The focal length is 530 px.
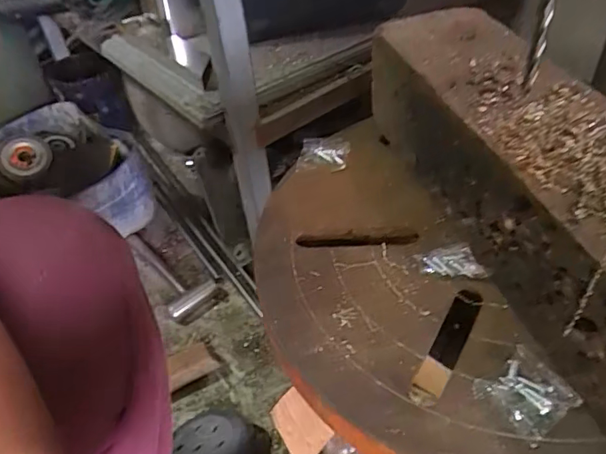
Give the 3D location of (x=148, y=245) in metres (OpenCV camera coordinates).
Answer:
(-0.324, 0.040, 1.109)

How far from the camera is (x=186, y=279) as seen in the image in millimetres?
1067

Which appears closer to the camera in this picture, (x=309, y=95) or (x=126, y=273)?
(x=126, y=273)

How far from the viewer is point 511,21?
3.057ft

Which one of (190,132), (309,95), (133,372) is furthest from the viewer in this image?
(190,132)

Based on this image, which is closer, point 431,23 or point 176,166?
point 431,23

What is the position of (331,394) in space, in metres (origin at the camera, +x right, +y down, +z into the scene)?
(0.014, 0.084, 0.266)

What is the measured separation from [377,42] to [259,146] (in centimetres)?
45.0

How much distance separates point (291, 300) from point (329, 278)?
27 millimetres

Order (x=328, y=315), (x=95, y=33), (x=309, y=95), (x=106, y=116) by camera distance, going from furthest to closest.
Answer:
(x=106, y=116)
(x=95, y=33)
(x=309, y=95)
(x=328, y=315)

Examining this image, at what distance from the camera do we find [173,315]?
3.137 ft

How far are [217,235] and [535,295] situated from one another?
0.91 metres

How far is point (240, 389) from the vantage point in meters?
0.86

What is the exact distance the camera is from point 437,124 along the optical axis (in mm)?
310

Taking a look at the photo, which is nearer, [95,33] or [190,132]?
[95,33]

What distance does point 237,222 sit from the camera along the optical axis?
1.08 meters

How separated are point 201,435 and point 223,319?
0.26 meters

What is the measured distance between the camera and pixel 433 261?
12.17 inches

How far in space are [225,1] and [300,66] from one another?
19.3 centimetres

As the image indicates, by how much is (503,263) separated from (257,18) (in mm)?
752

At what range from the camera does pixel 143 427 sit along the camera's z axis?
0.46 meters

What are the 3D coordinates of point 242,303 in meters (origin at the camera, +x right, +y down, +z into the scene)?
(-0.113, 0.143, 0.985)

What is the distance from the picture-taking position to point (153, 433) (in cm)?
47.6
